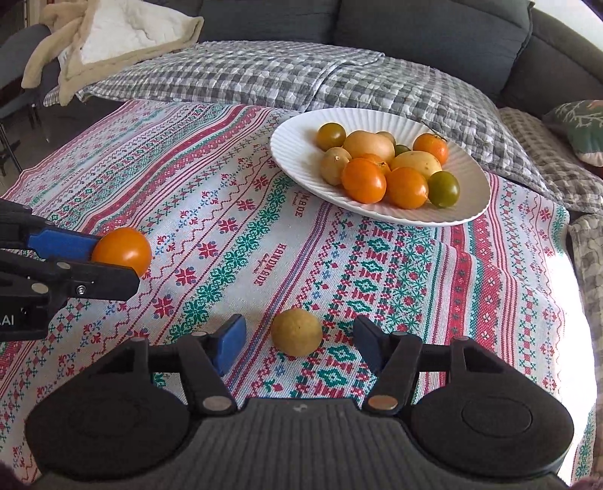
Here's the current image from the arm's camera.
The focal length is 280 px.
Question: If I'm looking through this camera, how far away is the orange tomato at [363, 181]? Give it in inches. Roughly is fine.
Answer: It's 8 inches away.

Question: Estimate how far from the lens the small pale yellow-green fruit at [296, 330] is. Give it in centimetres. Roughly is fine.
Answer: Approximately 14 centimetres.

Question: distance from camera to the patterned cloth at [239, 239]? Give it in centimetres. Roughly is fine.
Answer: Depth: 21 centimetres.

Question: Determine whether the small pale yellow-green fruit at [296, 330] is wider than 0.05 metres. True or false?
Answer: false

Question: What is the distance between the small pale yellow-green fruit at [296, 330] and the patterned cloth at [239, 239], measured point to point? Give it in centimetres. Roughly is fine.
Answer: Straight line: 10 centimetres.

